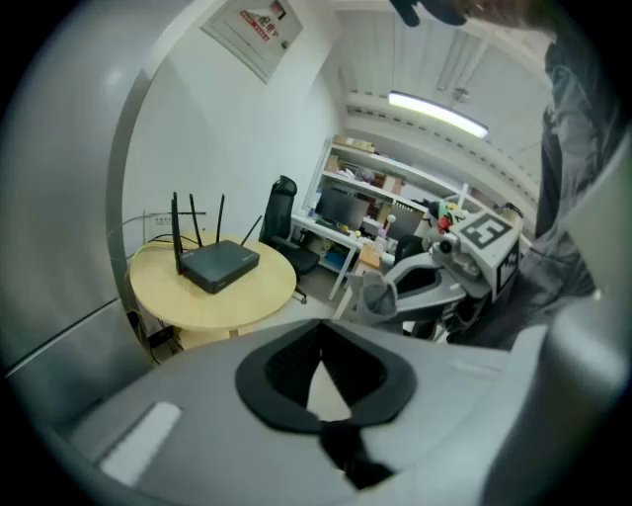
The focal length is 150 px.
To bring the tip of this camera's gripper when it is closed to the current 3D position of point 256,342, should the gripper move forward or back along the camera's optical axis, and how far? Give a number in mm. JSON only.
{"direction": "back", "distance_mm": 40}

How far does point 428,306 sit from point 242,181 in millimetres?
996

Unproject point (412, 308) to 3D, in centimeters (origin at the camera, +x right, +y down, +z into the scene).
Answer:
(9.4, 5.8, 13.0)

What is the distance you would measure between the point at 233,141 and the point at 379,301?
919 mm

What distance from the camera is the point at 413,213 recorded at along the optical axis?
4.679 ft

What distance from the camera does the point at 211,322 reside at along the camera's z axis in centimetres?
25.3

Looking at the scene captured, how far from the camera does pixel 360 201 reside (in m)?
1.773

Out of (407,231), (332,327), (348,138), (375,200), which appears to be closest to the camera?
(332,327)

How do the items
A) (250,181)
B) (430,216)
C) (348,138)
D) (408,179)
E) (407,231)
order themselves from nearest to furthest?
1. (430,216)
2. (250,181)
3. (407,231)
4. (348,138)
5. (408,179)

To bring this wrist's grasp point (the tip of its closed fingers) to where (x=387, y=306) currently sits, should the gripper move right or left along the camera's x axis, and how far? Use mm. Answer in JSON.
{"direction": "right", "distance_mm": 64}

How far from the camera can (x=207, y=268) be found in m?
0.344

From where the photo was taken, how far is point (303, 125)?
112.0 centimetres

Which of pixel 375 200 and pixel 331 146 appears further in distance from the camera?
pixel 375 200

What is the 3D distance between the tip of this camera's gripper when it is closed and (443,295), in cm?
12.2

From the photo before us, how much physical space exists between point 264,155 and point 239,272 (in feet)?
2.733

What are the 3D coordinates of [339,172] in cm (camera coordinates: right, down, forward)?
(29.8, -115.6, 203.0)

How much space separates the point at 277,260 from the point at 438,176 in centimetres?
335.2

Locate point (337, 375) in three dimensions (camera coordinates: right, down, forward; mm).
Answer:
(13, 86, 85)

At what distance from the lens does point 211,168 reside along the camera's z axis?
0.570 m

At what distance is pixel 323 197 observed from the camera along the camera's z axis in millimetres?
1882

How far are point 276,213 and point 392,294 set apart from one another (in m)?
1.398

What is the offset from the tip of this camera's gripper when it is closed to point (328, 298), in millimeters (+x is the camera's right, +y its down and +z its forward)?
(105, 526, 1625)

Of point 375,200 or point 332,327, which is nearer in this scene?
point 332,327

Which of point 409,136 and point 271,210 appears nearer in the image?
point 271,210

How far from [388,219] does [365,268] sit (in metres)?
0.711

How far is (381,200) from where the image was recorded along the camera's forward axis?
2.311 metres

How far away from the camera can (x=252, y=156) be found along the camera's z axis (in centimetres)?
76.8
